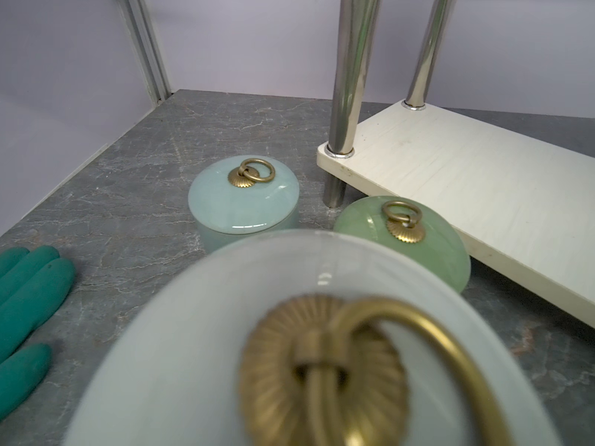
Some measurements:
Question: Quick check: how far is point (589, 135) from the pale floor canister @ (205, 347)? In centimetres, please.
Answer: About 65.4 cm

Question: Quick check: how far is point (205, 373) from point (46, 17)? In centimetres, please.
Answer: About 51.2 cm

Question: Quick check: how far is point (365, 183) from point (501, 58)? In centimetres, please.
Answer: About 45.7 cm

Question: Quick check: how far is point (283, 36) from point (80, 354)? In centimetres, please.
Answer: About 53.2 cm

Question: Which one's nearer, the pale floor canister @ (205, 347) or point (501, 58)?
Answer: The pale floor canister @ (205, 347)

